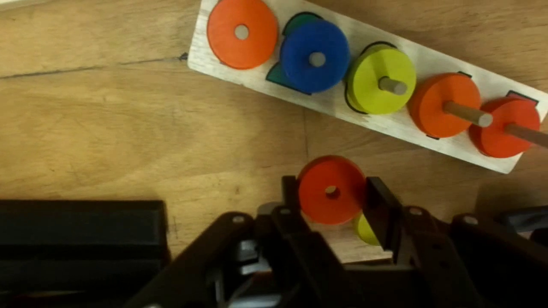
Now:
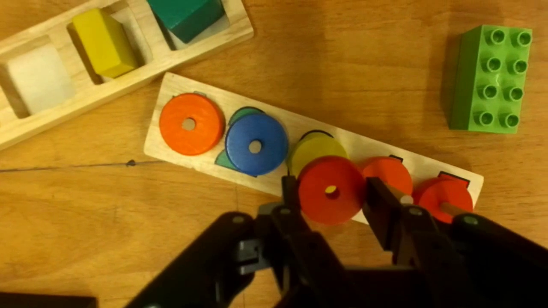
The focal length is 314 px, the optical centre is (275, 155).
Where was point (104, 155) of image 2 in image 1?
[153, 48]
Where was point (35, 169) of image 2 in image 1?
[80, 69]
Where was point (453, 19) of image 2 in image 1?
out of view
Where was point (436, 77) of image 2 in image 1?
out of view
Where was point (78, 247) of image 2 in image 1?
[138, 152]
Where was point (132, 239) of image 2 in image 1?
[194, 141]
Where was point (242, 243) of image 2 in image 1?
on the gripper
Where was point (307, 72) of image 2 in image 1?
out of view
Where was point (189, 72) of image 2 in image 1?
out of view
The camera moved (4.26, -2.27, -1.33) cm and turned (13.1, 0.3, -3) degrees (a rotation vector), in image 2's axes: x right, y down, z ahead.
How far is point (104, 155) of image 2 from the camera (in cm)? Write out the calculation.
Same point in image 1: (153, 48)
Lens distortion: small
With the camera's turn undone = (153, 48) rotated by (-13.1, -0.3, 3) degrees = (161, 118)
Disparity in x = 161 − 104 = 57 px
Pixels from centre = 161 − 275 = -114 px
Depth = (focal length × move right − pixels from centre × move ahead) / disparity = (314 × 4.26 − (-114) × (-1.33)) / 57 = (1337.64 − 151.62) / 57 = 1186.02 / 57 = 20.8 cm
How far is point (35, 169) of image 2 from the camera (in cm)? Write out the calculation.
Same point in image 1: (80, 69)
Lens distortion: small
With the camera's turn undone = (80, 69) rotated by (-13.1, -0.3, 3) degrees = (88, 133)
Disparity in x = 88 − 35 = 53 px
Pixels from centre = 88 − 275 = -187 px
Depth = (focal length × move right − pixels from centre × move ahead) / disparity = (314 × 4.26 − (-187) × (-1.33)) / 53 = (1337.64 − 248.71) / 53 = 1088.93 / 53 = 20.5 cm
